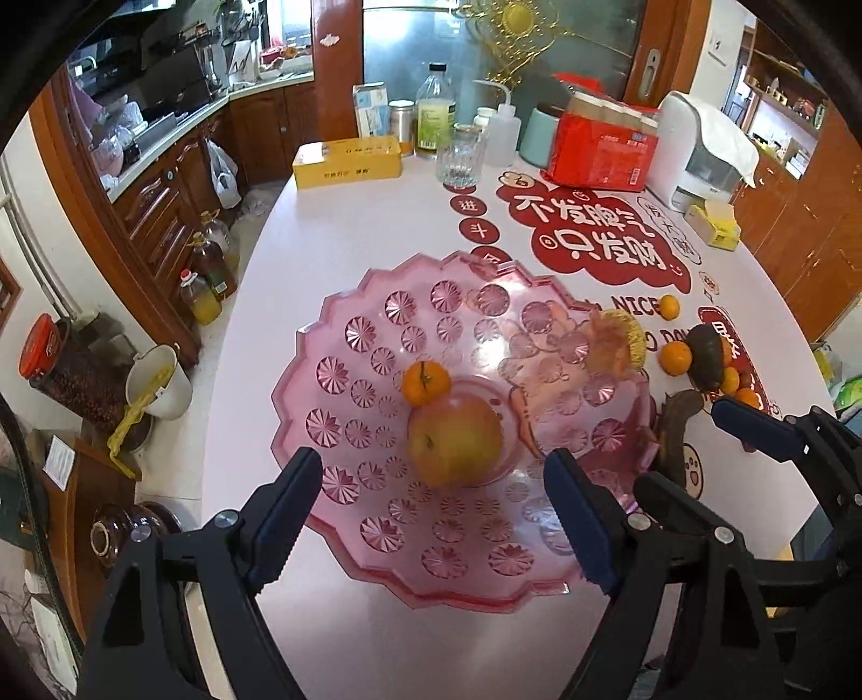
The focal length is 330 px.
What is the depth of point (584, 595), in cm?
19.8
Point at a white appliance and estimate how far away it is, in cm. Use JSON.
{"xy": [683, 178], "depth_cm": 47.5}
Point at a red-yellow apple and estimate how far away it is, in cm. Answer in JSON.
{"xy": [453, 433], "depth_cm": 21.1}
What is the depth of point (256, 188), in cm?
174.7
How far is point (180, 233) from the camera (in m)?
1.038
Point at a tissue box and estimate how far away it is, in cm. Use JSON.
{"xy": [375, 156], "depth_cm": 45.9}
